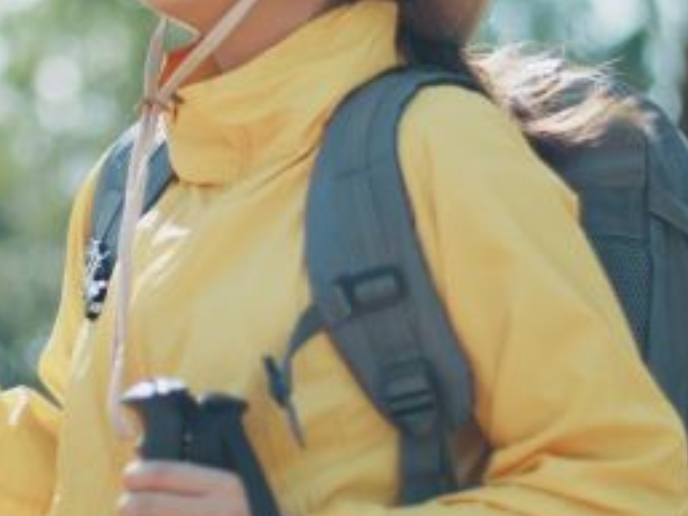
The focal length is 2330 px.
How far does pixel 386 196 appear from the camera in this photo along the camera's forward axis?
7.77 feet

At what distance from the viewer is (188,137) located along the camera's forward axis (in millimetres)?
2650

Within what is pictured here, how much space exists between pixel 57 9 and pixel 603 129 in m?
21.5

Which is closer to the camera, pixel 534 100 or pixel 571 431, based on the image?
pixel 571 431

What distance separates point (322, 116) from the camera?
2.53 m

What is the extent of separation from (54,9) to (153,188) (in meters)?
21.6

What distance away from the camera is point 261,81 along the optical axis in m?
2.56

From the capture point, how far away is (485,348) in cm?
234

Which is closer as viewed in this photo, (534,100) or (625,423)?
(625,423)

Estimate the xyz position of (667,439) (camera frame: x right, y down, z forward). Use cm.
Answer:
(32, 18, 231)

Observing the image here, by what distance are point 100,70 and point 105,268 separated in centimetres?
2446

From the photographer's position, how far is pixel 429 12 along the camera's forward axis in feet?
9.09

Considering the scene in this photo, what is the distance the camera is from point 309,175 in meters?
2.50

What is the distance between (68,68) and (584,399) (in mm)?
26623

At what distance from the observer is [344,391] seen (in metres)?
2.36

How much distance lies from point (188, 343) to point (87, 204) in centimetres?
55

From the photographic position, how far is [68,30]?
1009 inches

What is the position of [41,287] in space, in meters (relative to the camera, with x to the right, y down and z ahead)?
(-3.91, 0.38, 30.06)

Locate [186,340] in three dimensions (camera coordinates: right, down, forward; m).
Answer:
(-0.17, 0.09, 2.47)

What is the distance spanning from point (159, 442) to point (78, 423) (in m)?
0.34
